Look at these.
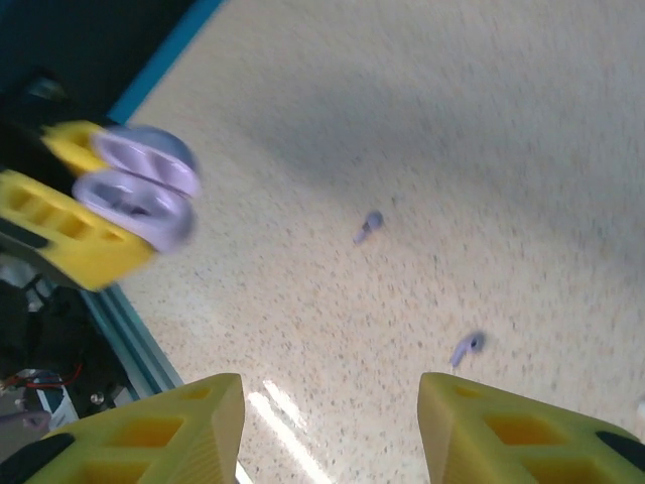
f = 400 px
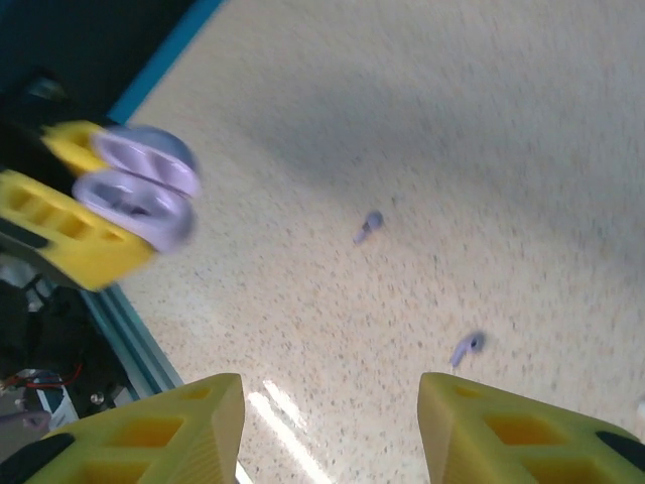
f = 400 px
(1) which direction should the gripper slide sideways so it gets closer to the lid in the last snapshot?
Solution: Left.
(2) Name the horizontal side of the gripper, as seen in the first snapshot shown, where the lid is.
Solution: Left.
